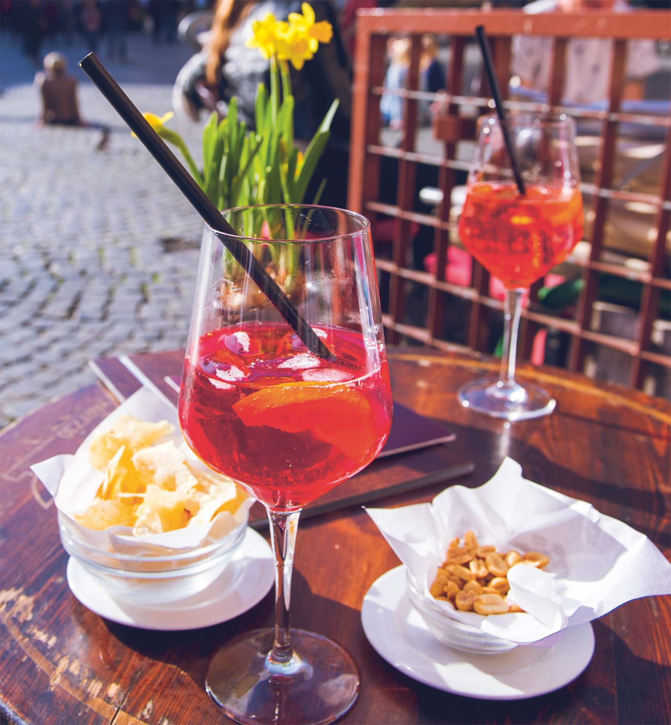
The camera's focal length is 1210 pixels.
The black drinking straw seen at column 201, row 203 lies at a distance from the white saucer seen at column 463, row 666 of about 27.8 cm.
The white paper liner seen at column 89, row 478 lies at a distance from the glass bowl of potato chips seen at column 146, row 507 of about 5.8 cm.
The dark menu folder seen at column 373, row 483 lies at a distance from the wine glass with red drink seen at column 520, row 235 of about 24.0 cm.
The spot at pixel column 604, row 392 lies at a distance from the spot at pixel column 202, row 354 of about 49.7 cm.
